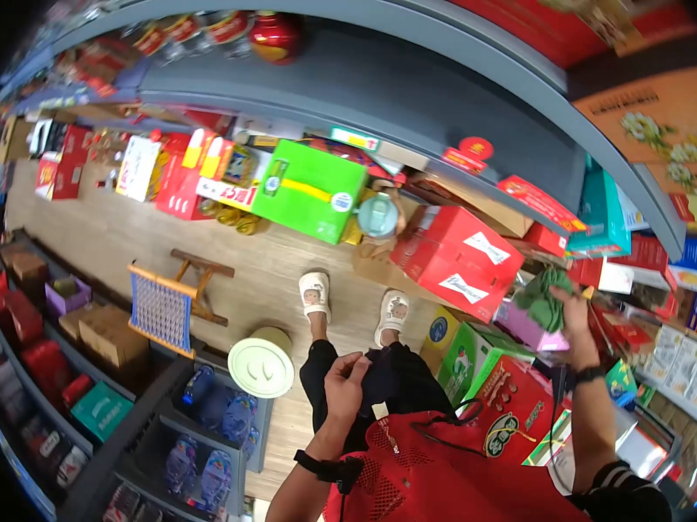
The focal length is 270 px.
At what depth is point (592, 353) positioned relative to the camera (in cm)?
28.3

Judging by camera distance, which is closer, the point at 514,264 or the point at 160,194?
the point at 514,264

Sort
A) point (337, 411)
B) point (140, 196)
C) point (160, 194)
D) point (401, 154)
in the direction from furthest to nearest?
point (160, 194) > point (140, 196) > point (401, 154) > point (337, 411)

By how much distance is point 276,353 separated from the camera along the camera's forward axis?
2.808ft

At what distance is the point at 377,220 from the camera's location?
0.582 m

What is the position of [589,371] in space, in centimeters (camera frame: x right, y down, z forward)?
(38.5, 18.0, 27.3)

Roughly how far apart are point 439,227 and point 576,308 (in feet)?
1.059

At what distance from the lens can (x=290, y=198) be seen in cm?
53.9

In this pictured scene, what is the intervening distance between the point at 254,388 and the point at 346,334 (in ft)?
1.420

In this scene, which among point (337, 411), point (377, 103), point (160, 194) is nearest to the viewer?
point (337, 411)

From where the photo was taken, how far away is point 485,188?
0.524m

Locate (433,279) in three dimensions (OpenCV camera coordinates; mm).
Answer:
(166, 36, 510)

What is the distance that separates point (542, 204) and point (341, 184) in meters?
0.453

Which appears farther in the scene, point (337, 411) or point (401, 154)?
point (401, 154)

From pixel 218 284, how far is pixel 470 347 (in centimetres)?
97.9

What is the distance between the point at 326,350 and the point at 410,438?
533 millimetres

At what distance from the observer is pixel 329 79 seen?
422 millimetres

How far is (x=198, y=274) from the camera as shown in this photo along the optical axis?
99.7 centimetres

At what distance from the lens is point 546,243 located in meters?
0.567

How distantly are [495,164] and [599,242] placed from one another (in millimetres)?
388

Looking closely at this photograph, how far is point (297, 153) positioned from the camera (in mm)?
526

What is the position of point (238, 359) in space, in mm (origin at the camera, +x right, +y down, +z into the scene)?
(-398, 348, 860)
